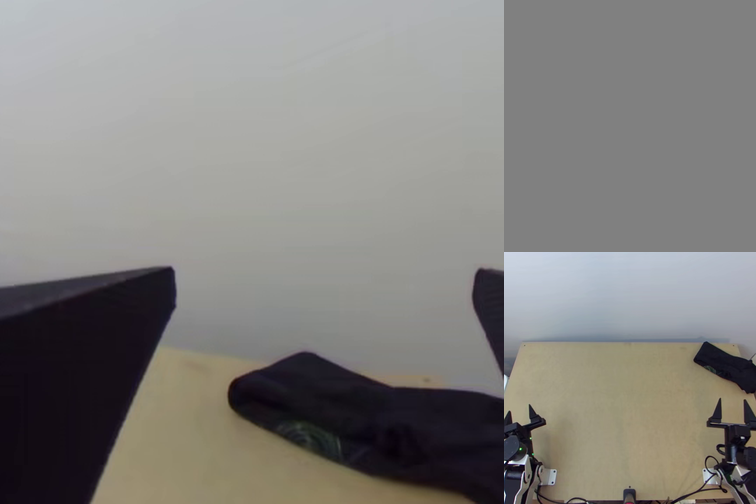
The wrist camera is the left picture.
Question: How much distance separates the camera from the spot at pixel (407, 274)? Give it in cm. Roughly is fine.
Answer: Estimated at 65 cm.

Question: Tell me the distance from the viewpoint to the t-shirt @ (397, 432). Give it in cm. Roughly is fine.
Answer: That's 36 cm.

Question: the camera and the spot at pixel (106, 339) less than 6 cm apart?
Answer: No.

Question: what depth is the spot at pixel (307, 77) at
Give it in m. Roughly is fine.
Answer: I'd estimate 0.59 m.

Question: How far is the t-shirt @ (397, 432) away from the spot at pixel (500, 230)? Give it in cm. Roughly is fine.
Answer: Approximately 42 cm.

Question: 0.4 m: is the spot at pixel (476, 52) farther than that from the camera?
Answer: Yes.

